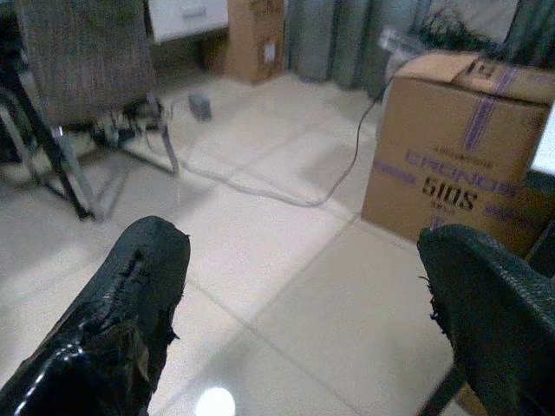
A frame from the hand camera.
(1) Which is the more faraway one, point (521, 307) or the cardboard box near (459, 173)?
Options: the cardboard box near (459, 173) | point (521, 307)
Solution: the cardboard box near (459, 173)
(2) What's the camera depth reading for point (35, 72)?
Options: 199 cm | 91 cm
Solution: 91 cm
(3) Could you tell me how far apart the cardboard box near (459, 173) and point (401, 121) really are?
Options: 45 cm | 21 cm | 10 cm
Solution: 21 cm
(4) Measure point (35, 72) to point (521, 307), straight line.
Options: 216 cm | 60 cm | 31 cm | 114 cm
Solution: 114 cm
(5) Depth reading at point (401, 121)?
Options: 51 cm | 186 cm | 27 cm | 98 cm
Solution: 98 cm
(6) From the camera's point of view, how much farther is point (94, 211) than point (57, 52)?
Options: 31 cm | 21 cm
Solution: 31 cm
